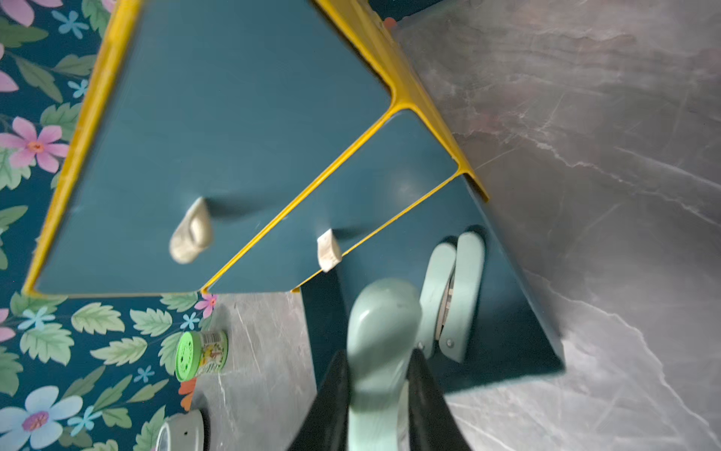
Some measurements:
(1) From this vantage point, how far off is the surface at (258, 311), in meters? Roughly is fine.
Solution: ~0.40 meters
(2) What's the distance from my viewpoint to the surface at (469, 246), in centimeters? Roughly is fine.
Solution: ~21 centimeters
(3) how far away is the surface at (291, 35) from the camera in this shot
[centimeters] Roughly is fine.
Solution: ~7 centimeters
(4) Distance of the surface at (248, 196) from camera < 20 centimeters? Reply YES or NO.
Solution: YES
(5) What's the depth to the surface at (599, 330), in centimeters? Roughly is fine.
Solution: ~17 centimeters
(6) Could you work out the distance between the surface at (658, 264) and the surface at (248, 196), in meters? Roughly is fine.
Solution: ~0.24 meters
